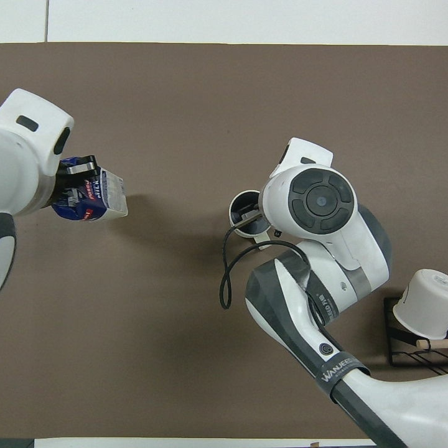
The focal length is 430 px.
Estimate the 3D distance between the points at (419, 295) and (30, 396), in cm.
73.1
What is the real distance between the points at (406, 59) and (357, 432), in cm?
75.8
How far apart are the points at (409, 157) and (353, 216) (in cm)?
51.1
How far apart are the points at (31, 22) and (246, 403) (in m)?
0.902
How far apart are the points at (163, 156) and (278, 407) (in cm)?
54.5
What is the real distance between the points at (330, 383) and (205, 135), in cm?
59.0
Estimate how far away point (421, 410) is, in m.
0.365
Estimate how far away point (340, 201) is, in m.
0.440
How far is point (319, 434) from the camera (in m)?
0.812
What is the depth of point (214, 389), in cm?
81.8
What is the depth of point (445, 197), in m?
0.860
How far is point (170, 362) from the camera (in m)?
0.827
